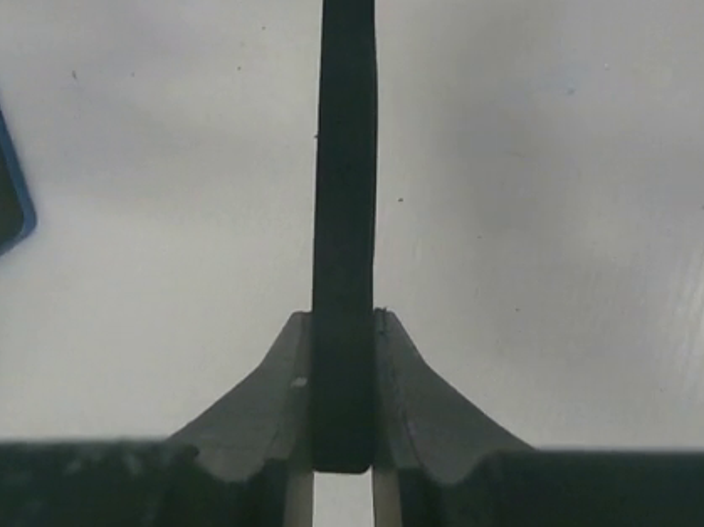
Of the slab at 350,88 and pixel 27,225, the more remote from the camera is pixel 27,225.
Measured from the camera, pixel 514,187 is 31.1 cm away.
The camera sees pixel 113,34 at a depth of 41.5 cm.
